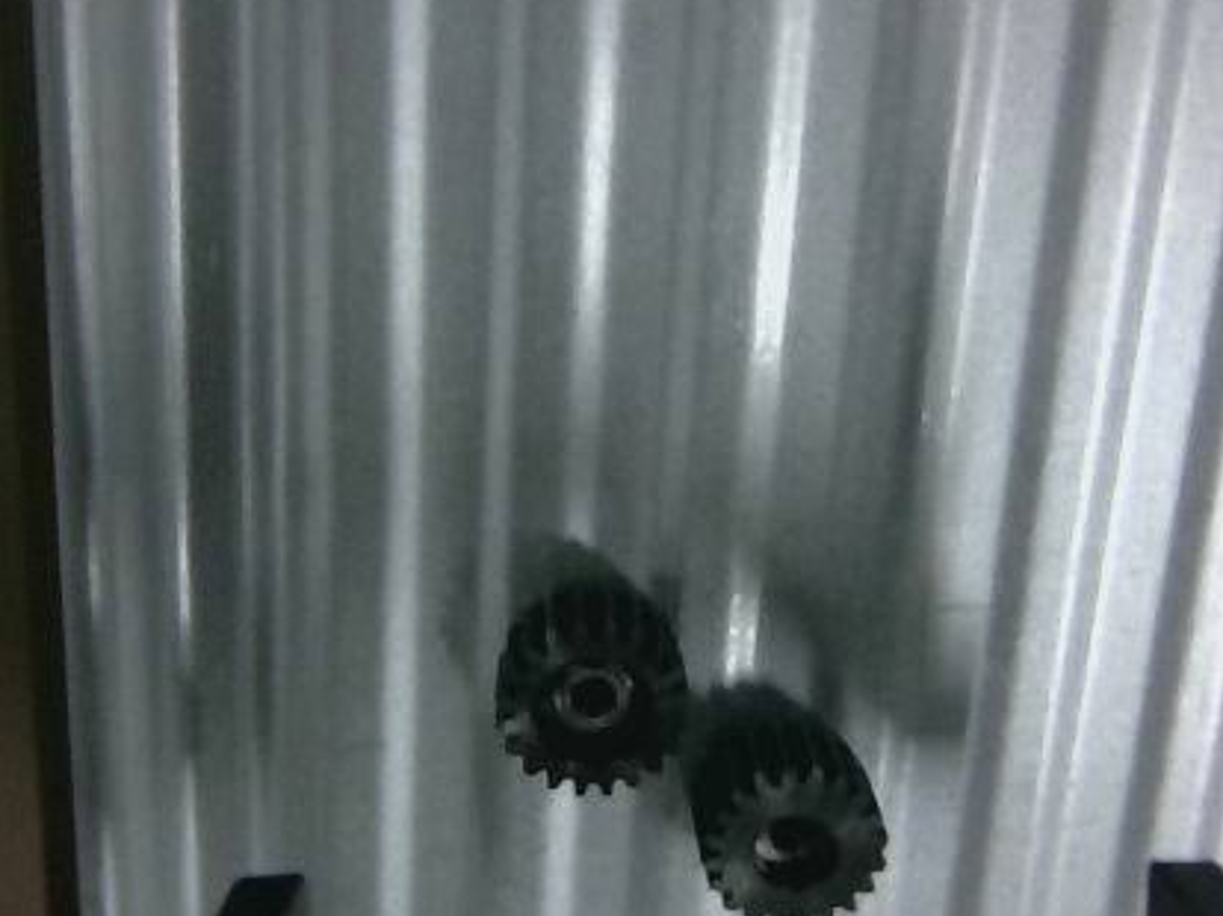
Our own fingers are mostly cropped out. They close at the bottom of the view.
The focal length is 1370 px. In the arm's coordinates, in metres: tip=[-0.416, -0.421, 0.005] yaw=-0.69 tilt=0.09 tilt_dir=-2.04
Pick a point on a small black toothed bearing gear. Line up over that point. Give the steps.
Small black toothed bearing gear: pixel (589, 692)
Where the gripper would land: (718, 899)
Error right in the picture: about -0.015 m
Error up in the picture: about 0.026 m
Picture right, in the arm's axes = (cos(yaw), sin(yaw)) = (cos(-0.69), sin(-0.69)) = (0.771, -0.637)
Picture up, in the arm's axes = (-sin(yaw), cos(yaw)) = (0.637, 0.771)
Move = error right * picture right + error up * picture up = -0.015 * (0.771, -0.637) + 0.026 * (0.637, 0.771) = (0.005, 0.030) m
Target = tip + move = (-0.416, -0.421) + (0.005, 0.030) = (-0.411, -0.391) m
Distance to move = sqrt(0.005^2 + 0.030^2) = 0.030 m
Lined up before moving (within 0.02 m)? 0.030 >= 0.02, so no
